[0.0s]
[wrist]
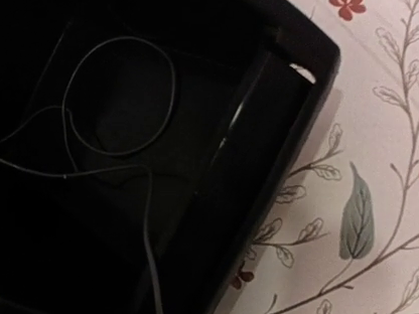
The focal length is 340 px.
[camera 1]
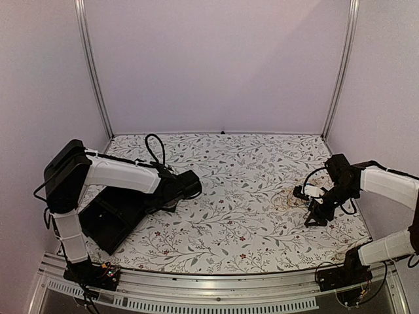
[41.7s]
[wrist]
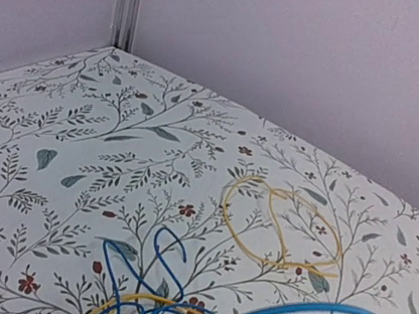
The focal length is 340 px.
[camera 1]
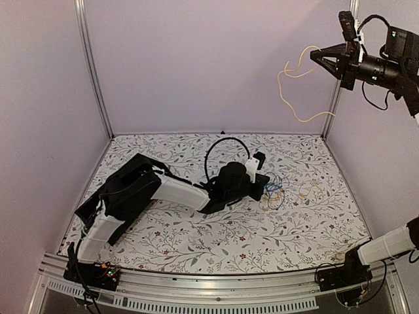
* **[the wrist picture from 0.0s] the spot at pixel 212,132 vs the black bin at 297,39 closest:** the black bin at 297,39
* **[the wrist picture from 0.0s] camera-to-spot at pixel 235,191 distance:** 10 cm
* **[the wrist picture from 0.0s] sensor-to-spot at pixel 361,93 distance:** 13 cm
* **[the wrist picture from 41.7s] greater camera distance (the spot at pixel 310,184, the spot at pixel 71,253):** the spot at pixel 310,184
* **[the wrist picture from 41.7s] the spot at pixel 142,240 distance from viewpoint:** 24 cm
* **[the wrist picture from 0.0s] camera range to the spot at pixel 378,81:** 12 cm
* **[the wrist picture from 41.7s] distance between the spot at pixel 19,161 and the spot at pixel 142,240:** 13 cm
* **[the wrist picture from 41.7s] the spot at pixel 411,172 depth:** 44 cm
